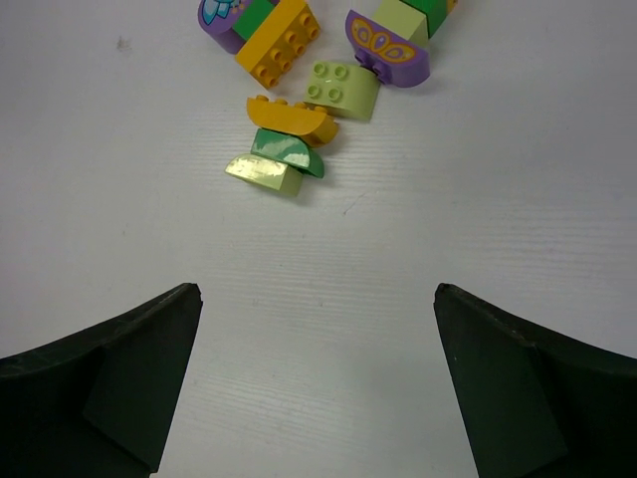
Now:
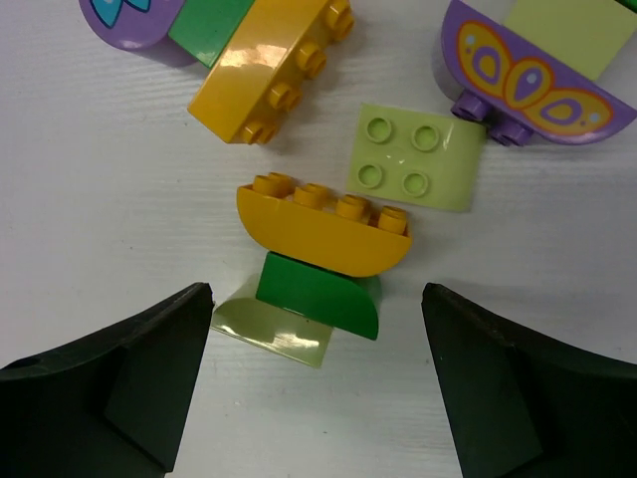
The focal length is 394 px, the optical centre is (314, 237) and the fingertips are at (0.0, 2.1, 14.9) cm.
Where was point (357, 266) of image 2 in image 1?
[300, 129]
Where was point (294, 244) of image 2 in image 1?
[271, 122]
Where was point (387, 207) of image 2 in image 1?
[320, 106]
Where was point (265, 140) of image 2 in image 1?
[270, 83]
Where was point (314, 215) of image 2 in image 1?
[282, 107]
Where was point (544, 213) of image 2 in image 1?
[410, 123]
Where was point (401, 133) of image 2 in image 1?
[329, 70]
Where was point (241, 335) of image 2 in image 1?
[239, 173]
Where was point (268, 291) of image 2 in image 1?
[257, 148]
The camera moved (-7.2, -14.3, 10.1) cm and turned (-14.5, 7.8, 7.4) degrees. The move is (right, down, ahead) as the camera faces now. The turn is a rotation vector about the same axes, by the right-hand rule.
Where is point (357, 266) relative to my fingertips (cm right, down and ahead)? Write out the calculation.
In image 1: (300, 129)
Lens distortion: small
Without the rotation = (300, 129) rotated by (14.5, -7.8, -7.4) degrees = (218, 15)
Disparity in y = 15 - 266 = -251 px
Pixels from centre = 15 - 237 = -222 px
Depth = (focal length * move down - pixels from centre * move ahead) / disparity = (394 * (-14.3) - (-222) * 10.1) / (-251) = (-5634.2 - (-2242.2)) / (-251) = -3392 / (-251) = 13.5 cm
Right of the camera = (x - centre x) * depth / focal length = (357 - 314) * 13.5 / 394 = 1.5 cm
Down from the camera = (y - centre y) * depth / focal length = (266 - 237) * 13.5 / 394 = 1.0 cm
From the fingertips = (right, down, depth) - fingertips = (1.5, 1.0, 13.5) - (0.0, 2.1, 14.9) = (1.5, -1.1, -1.4) cm
Would closing now pinch that exact spot? maybe
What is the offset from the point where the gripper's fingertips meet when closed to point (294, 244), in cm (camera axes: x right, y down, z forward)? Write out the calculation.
In image 1: (271, 122)
Lens distortion: small
Without the rotation = (271, 122) rotated by (14.5, -7.8, -7.4) degrees = (183, 9)
Disparity in y = 9 - 244 = -235 px
Pixels from centre = 9 - 237 = -228 px
Depth = (focal length * move down - pixels from centre * move ahead) / disparity = (394 * (-14.3) - (-228) * 10.1) / (-235) = (-5634.2 - (-2302.8)) / (-235) = -3331.4 / (-235) = 14.2 cm
Right of the camera = (x - centre x) * depth / focal length = (294 - 314) * 14.2 / 394 = -0.7 cm
Down from the camera = (y - centre y) * depth / focal length = (244 - 237) * 14.2 / 394 = 0.3 cm
From the fingertips = (right, down, depth) - fingertips = (-0.7, 0.3, 14.2) - (0.0, 2.1, 14.9) = (-0.7, -1.8, -0.7) cm
Would closing now pinch that exact spot? maybe
